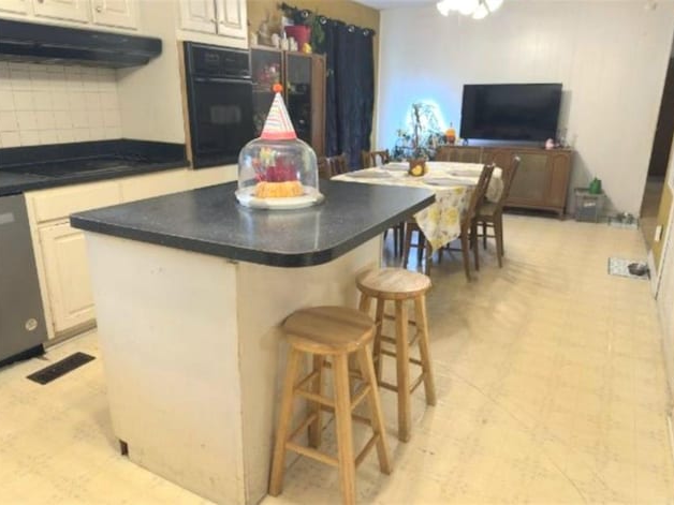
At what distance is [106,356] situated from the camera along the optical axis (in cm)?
173

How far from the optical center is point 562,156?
5.41m

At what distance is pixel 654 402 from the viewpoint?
2188 mm

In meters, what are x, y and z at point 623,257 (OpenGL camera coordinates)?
(2.54, -0.05, -4.26)

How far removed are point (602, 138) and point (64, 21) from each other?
541cm

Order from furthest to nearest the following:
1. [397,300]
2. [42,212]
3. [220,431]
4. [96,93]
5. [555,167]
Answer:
[555,167] → [96,93] → [42,212] → [397,300] → [220,431]

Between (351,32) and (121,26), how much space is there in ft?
10.7

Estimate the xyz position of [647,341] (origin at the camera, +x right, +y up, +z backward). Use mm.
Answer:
(1775, -509, -2744)

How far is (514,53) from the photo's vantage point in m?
5.75

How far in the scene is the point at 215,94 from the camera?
10.9 ft

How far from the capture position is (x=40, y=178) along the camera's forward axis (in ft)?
8.02

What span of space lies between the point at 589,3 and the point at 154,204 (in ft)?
18.2

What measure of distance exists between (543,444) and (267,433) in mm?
1101

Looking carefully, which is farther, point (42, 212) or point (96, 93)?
point (96, 93)

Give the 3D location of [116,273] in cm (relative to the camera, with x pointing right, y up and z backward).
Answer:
(-73, -7, -160)

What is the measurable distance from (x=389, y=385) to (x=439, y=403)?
1.02 feet

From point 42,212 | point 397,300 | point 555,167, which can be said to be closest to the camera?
point 397,300

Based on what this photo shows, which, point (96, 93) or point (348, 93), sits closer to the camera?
point (96, 93)

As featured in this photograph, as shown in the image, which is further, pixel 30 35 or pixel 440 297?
pixel 440 297

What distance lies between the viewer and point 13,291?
7.69 feet

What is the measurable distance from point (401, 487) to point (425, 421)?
39cm

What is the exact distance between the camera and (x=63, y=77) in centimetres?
298

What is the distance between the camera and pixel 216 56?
129 inches
